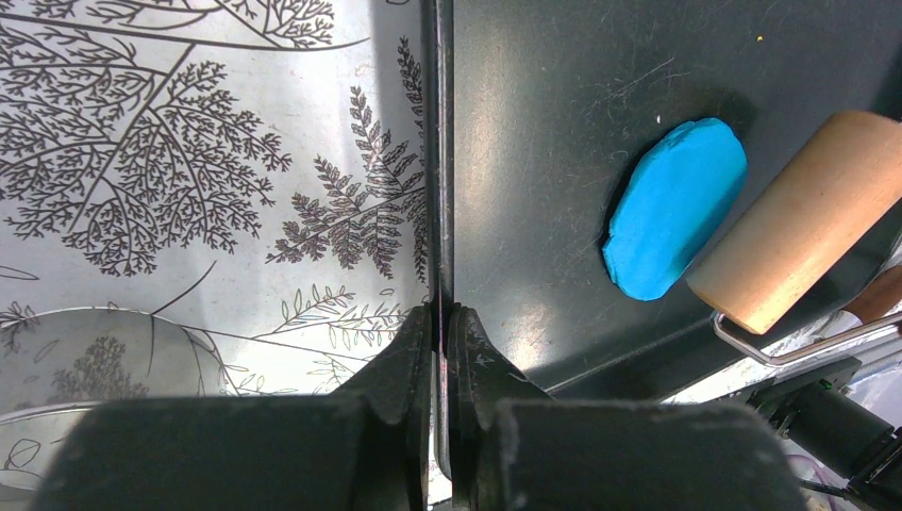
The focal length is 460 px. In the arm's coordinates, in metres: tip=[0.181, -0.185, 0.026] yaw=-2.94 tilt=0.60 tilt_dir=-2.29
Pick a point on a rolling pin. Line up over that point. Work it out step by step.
Rolling pin: at (834, 191)
Spot straight below the gripper: (422, 289)
Gap right in the image ≈ 0.159 m
Gap up in the image ≈ 0.025 m
Image right, in the arm's axes = (cos(yaw), sin(yaw)) = (cos(-2.94), sin(-2.94)) = (-0.980, -0.200)
Image up, in the arm's axes = (-sin(yaw), cos(yaw)) = (0.200, -0.980)
Move = gap right * image right + gap up * image up = 0.159 * (-0.980, -0.200) + 0.025 * (0.200, -0.980) = (-0.151, -0.056) m
New position = tip + move = (0.181, -0.185) + (-0.151, -0.056) = (0.030, -0.241) m
Length of the move = sqrt((-0.151)^2 + (-0.056)^2) = 0.161 m
Lined up already (within 0.02 m)? 0.161 >= 0.02, so no
